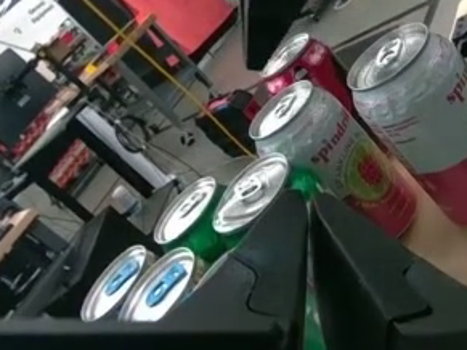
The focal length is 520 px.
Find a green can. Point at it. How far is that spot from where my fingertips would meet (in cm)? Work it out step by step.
Where the fingertips would meet: pixel (307, 212), depth ~ 11.0 cm
Green can: pixel (267, 175), depth ~ 28.4 cm
Ahead = object depth - fingertip depth = 28.4 - 11.0 = 17.4 cm
Right of the fingertips ~ -0.6 cm
Down from the fingertips ~ 1.0 cm
Total distance = sqrt(ahead**2 + right**2 + down**2) = sqrt(17.4**2 + (-0.6)**2 + 1.0**2) = 17.4 cm
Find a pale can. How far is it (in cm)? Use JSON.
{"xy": [424, 103], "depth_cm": 27.3}
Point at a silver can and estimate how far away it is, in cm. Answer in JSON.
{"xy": [114, 284], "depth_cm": 29.4}
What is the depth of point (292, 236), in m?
0.081
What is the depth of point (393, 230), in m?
0.357
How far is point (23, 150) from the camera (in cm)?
312.6
